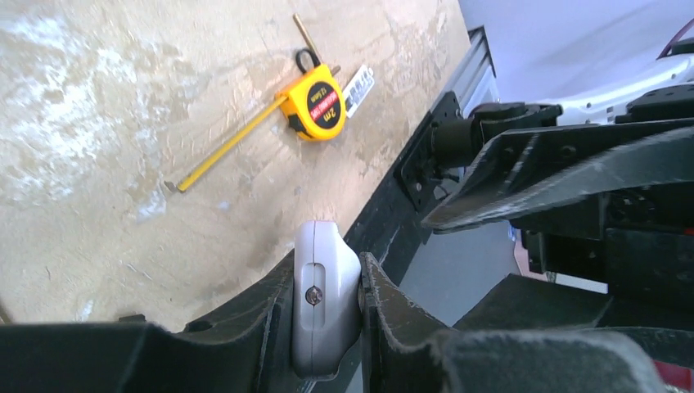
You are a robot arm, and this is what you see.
The distance between the lens and the yellow tape measure at (315,102) is 288 mm.
The distance between the lens and the spot at pixel (11,155) is 166 mm.
The distance between the lens and the spot at pixel (86,220) is 187 mm.
The distance between the lens and the spot at pixel (155,77) is 215 mm.
The distance between the lens and the spot at pixel (422,370) is 41 mm.
The distance between the lens and the spot at pixel (642,300) is 158 mm.
